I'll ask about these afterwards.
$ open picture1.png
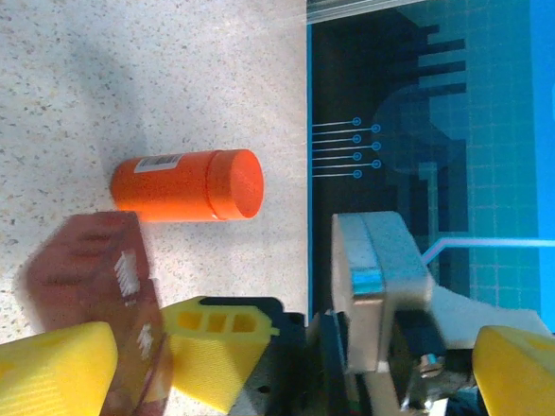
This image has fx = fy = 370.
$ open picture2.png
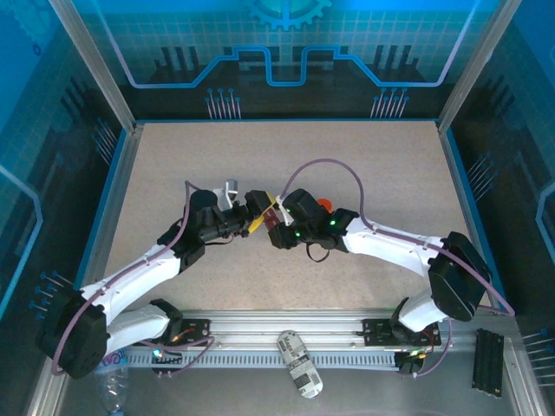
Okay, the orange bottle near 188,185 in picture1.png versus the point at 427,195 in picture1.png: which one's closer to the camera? the orange bottle near 188,185 in picture1.png
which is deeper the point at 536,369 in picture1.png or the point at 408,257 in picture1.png the point at 408,257 in picture1.png
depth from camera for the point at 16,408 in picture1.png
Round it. about 6 centimeters
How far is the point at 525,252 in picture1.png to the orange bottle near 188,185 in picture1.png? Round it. about 63 centimeters
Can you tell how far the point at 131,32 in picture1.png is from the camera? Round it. about 31 centimeters
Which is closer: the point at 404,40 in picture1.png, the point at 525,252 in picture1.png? the point at 525,252 in picture1.png
